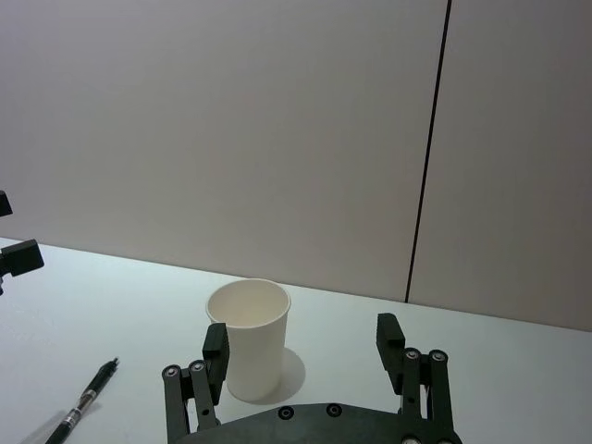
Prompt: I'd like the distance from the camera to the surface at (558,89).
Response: 0.386 metres

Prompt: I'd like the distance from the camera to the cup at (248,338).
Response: 0.348 metres

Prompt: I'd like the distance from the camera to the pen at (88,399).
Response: 0.400 metres

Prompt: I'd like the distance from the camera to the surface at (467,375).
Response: 0.425 metres

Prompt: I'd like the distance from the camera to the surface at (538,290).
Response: 0.489 metres

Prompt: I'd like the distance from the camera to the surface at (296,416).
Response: 0.107 metres

